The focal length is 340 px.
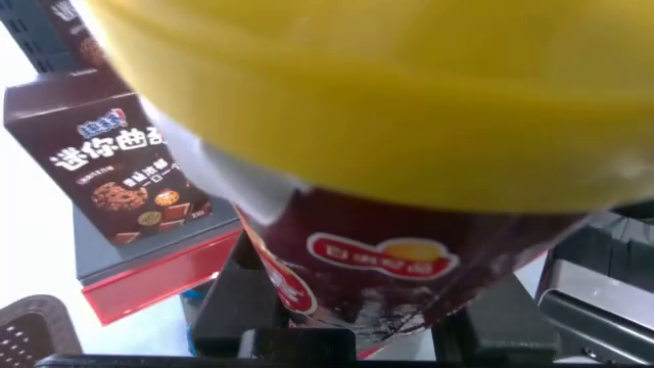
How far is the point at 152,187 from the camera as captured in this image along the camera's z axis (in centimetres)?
26.4

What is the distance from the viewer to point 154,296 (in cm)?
29.6

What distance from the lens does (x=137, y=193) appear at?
0.260 meters

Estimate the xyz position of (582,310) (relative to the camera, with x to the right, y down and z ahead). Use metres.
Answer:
(0.309, 0.147, 0.399)

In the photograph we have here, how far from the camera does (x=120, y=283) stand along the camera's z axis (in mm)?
278

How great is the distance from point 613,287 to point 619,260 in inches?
1.92

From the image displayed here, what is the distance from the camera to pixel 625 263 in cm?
43.0

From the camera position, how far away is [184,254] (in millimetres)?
298

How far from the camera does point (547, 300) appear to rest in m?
0.409

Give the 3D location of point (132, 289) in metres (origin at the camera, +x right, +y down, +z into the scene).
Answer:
(-0.167, 0.087, 0.284)

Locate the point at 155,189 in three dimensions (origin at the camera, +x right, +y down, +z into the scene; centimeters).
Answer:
(-13.7, 0.1, 26.7)

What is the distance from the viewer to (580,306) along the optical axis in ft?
1.310

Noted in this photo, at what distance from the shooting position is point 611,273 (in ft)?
1.375

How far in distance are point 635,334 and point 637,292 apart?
0.170 feet
